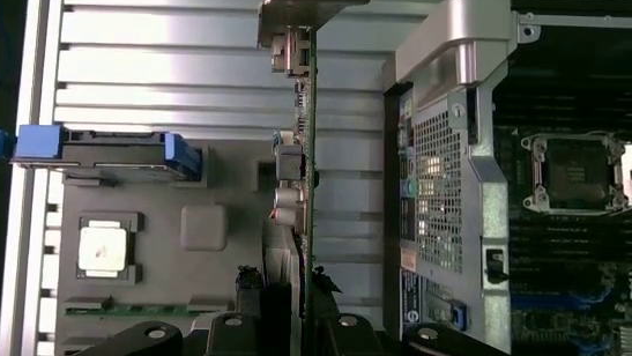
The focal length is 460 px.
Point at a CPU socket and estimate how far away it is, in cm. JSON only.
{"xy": [577, 169], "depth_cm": 42.0}
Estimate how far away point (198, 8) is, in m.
0.46
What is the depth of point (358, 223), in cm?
43.5
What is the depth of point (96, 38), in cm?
45.5
